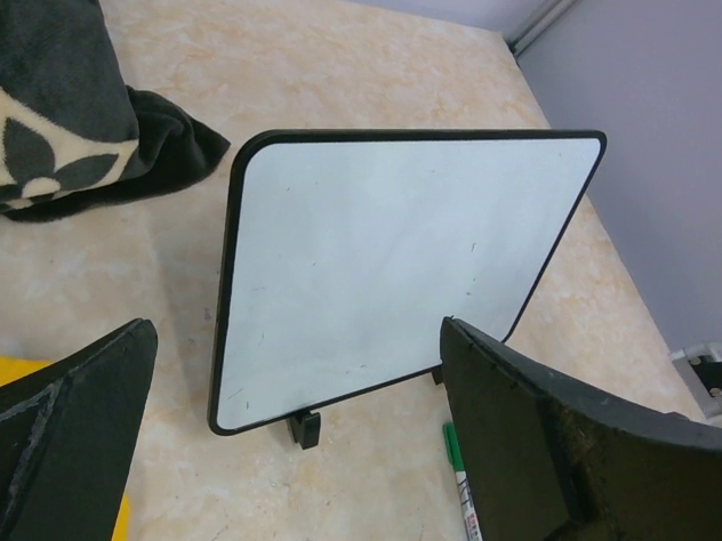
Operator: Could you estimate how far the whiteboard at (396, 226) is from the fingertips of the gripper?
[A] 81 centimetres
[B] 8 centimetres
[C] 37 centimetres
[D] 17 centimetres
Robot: D
